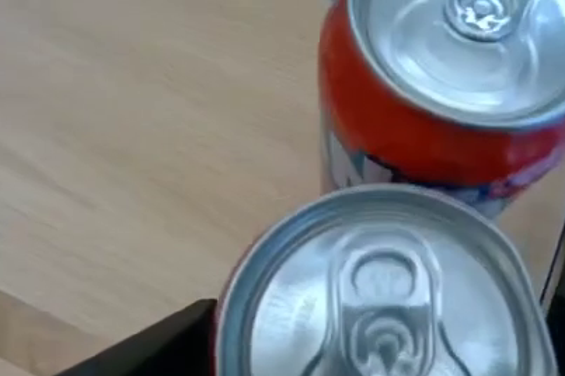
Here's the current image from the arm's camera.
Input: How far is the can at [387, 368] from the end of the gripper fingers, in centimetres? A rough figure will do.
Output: 3 cm
